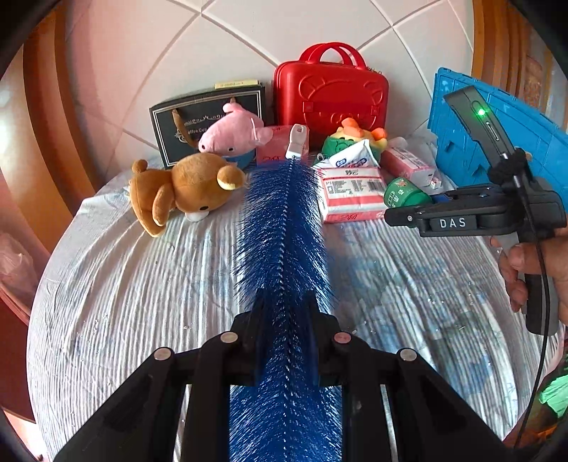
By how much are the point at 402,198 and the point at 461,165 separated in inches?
15.25

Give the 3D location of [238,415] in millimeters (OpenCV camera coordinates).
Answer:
(-23, 89, 83)

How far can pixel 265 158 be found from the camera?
0.437 m

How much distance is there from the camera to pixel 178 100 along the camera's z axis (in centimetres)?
36.6

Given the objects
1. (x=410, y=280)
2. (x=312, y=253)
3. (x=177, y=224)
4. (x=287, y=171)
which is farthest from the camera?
(x=177, y=224)

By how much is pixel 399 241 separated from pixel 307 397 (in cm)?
29.6

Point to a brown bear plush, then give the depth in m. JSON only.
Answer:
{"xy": [181, 188], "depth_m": 0.277}

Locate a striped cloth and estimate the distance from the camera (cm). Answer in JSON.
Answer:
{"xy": [142, 284], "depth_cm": 25.9}

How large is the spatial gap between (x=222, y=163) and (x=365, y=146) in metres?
0.229

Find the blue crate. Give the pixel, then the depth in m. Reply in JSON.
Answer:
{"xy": [458, 139], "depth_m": 0.351}

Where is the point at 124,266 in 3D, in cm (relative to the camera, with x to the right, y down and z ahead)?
(-25.0, 4.0, 27.5)

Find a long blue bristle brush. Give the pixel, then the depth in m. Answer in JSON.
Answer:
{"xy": [280, 227], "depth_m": 0.129}

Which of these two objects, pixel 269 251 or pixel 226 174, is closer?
pixel 269 251

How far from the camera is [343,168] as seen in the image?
33.3cm

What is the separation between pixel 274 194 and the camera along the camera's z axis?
15.0 centimetres

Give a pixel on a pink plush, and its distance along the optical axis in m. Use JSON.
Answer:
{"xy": [231, 133], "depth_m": 0.301}

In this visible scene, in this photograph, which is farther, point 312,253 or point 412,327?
point 412,327

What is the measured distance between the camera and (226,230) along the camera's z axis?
1.085 feet

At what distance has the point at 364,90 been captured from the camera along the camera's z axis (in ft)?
1.341

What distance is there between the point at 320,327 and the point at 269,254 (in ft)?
0.160

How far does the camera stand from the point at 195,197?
0.285 metres

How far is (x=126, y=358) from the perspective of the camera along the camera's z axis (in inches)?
7.29

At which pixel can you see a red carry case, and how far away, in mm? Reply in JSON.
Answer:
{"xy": [330, 92], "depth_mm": 406}
